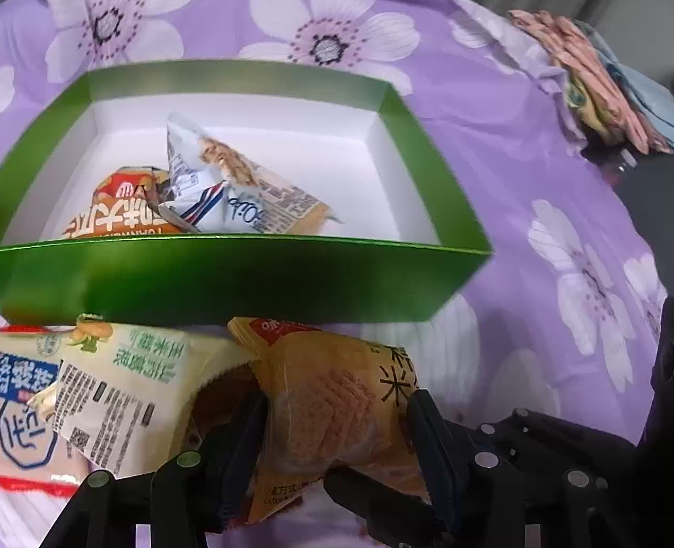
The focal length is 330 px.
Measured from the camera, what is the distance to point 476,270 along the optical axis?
0.499 feet

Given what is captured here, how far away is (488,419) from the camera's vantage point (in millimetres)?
166

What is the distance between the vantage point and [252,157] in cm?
24.9

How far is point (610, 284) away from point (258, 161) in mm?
459

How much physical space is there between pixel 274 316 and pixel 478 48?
485 mm

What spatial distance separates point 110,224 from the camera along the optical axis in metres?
0.120

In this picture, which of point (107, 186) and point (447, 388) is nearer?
point (107, 186)

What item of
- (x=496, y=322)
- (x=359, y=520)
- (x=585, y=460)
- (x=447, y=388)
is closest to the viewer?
(x=585, y=460)

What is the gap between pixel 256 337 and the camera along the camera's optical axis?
12.1 cm

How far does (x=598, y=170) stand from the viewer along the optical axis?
19.62 inches

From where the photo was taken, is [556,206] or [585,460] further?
[556,206]

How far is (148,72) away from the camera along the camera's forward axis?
0.644ft

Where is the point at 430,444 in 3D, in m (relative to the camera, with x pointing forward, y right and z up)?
(0.084, 0.028, -0.050)

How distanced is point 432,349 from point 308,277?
95mm

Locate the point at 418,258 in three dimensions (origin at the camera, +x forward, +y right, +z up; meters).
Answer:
(0.137, 0.035, 0.007)

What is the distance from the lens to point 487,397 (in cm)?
17.6

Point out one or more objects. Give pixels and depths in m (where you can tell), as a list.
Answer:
- white packet (22, 417)
- bedsheet (501, 173): 0.360 m
- box (215, 279): 0.127 m
- rice-cake packet (337, 401): 0.104 m
- pale cream-and-green packet (125, 396)

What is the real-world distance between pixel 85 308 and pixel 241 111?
20.7 centimetres
